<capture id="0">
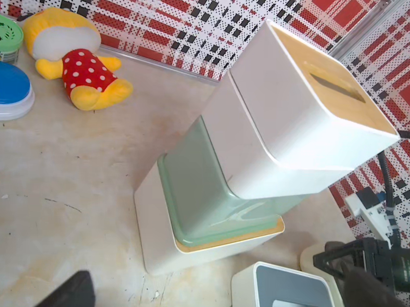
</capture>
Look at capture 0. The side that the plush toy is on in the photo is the left.
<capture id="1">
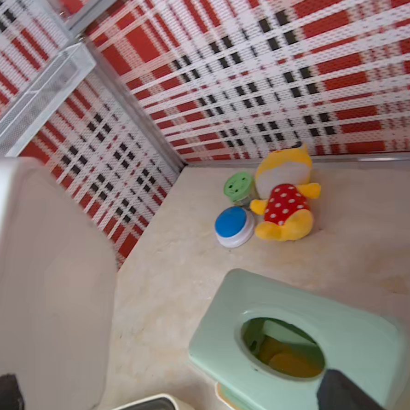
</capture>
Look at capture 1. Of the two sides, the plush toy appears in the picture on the right.
